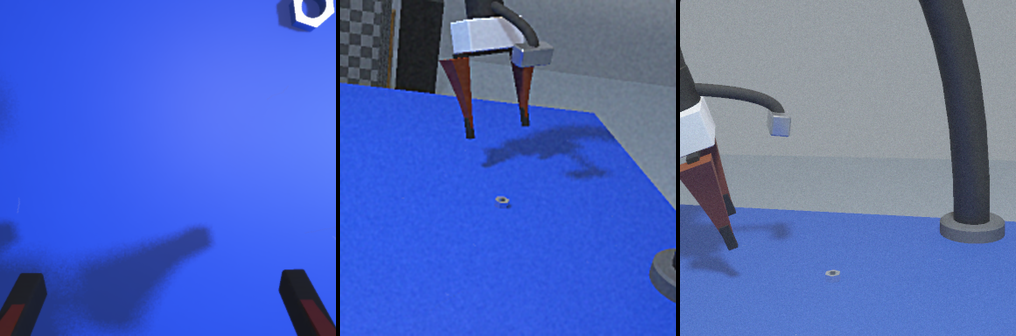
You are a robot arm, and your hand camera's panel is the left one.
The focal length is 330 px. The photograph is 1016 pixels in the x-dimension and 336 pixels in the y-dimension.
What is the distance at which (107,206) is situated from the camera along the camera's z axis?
0.176 metres

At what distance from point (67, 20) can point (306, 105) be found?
12.4 centimetres

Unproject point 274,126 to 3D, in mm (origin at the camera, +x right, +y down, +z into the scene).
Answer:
(52, -20, 161)

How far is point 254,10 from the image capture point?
154 millimetres

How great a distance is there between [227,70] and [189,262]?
0.331 ft

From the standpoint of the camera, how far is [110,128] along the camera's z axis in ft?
0.557

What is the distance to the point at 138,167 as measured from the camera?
0.562ft

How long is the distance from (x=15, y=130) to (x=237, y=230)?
0.128 meters

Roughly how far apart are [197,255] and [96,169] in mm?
70

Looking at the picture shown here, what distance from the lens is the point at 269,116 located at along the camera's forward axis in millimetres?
161

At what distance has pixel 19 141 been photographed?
176 mm

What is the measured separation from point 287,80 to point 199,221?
3.23 inches

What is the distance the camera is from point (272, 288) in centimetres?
17.3

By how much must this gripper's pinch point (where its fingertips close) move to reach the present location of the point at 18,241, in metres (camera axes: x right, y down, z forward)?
(-0.082, -0.002, 0.062)

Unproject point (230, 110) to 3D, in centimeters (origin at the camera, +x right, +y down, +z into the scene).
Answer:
(3.1, -2.8, 16.2)

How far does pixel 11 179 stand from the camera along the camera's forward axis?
179 millimetres

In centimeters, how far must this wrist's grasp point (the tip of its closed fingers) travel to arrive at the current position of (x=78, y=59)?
11.5

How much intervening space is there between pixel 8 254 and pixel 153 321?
9.0 cm

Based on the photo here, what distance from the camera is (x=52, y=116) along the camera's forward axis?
172 mm

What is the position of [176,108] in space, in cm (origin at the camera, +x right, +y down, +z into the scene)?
(0.4, -3.0, 16.5)
